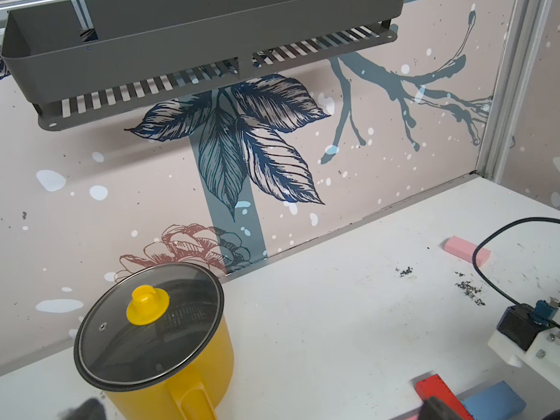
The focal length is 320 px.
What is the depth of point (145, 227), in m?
0.528
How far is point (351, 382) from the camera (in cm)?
40.3
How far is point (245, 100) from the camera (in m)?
0.500
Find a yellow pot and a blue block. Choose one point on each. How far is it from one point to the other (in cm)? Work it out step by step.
Yellow pot: at (153, 352), depth ≈ 33.0 cm
Blue block: at (493, 405), depth ≈ 34.6 cm
Offset across the image ≈ 36.9 cm
Depth offset = 34.6 − 33.0 = 1.6 cm
Straight-line distance = √(offset across the image² + depth offset²) = √(36.9² + 1.6²) = 36.9 cm
